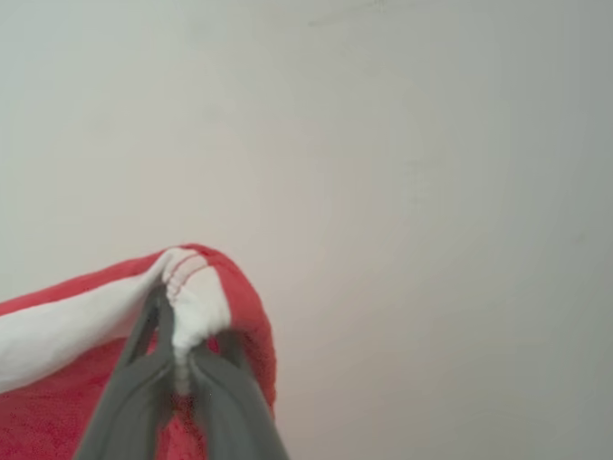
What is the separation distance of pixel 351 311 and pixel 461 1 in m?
0.215

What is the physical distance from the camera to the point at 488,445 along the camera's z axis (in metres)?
0.343

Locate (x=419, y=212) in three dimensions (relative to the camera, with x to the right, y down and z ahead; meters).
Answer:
(0.073, -0.011, 0.324)

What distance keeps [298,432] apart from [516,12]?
344 millimetres

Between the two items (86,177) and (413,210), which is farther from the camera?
(86,177)

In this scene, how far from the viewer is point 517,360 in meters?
0.327

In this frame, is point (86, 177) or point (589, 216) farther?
point (86, 177)

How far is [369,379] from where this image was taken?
0.353m

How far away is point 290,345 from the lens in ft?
1.183

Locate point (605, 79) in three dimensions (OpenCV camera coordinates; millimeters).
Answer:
(200, -103, 356)

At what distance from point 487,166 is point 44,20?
0.364 metres

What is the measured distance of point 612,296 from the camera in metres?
0.306

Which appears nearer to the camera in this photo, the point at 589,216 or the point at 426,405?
the point at 589,216

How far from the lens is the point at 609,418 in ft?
1.053

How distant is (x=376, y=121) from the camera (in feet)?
1.050

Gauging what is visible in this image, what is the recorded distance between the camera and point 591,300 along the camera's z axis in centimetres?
30.9

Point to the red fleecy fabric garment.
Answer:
[17, 455]

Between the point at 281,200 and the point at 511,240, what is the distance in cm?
15.0
